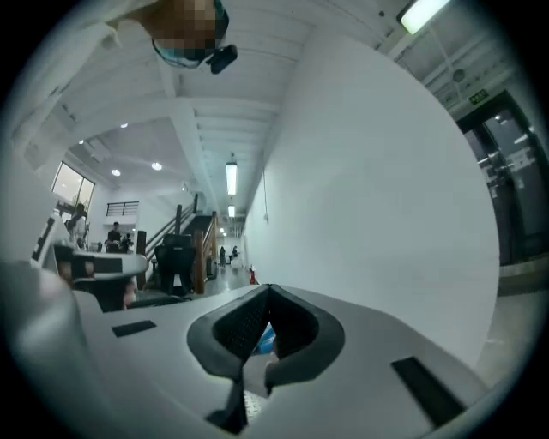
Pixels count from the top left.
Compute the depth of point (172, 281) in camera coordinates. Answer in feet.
approx. 4.0 ft
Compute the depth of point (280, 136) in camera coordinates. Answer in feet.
approx. 4.4 ft
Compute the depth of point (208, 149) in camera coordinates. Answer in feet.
approx. 6.5 ft
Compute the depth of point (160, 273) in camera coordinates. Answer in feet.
approx. 3.9 ft
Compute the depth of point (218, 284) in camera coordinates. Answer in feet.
approx. 9.2 ft
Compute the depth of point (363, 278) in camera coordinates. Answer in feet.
approx. 1.5 ft
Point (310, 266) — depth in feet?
approx. 2.8 ft
